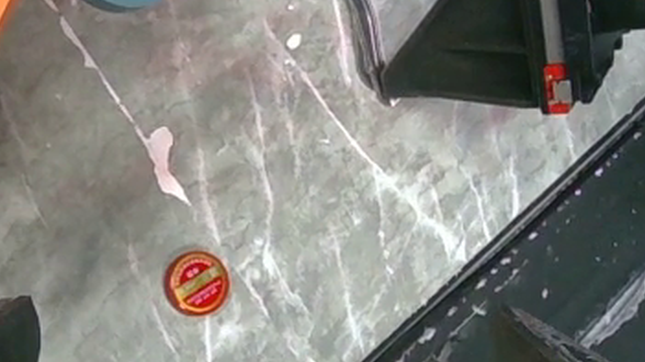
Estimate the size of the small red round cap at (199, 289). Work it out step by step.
True size ≈ 2.7 cm
Opposite edges: (182, 253), (211, 313)
Apparent size = √((211 − 182)² + (313 − 253)²) = 67 px
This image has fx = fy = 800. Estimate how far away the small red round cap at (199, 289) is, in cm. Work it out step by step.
Distance = focal length × true size / apparent size = 800 × 2.7 / 67 = 32.2 cm
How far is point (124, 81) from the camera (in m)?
0.319
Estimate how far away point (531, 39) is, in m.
0.295
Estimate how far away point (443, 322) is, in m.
0.375
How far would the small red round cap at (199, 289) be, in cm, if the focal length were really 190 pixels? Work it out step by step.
Distance = focal length × true size / apparent size = 190 × 2.7 / 67 = 7.7 cm
